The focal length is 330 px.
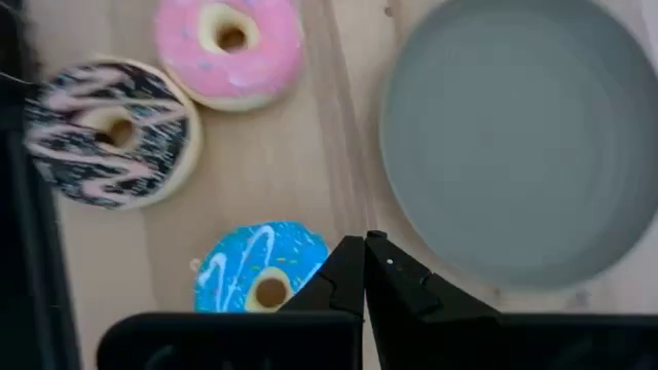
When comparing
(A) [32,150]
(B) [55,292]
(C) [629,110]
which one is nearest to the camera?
(A) [32,150]

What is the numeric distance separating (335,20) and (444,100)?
0.093 meters

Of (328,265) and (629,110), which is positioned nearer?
(328,265)

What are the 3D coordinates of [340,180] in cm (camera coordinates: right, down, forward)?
(0.7, -0.4, 22.2)

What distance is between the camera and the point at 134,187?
178 mm

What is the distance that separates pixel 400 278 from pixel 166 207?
0.179 meters

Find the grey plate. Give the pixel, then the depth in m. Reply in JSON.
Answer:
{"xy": [514, 134], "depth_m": 0.236}

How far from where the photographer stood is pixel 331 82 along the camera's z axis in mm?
225

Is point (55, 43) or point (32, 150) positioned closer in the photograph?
point (32, 150)

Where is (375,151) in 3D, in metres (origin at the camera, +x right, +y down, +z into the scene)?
(0.031, -0.024, 0.226)

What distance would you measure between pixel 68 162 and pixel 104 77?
49mm

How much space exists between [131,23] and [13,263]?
0.161 metres

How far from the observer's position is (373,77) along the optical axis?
0.229 m

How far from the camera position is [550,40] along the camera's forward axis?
0.239m

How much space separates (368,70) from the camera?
0.752 ft

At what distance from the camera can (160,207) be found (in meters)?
0.205

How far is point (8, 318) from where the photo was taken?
19.0 cm

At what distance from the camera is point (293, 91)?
0.221m
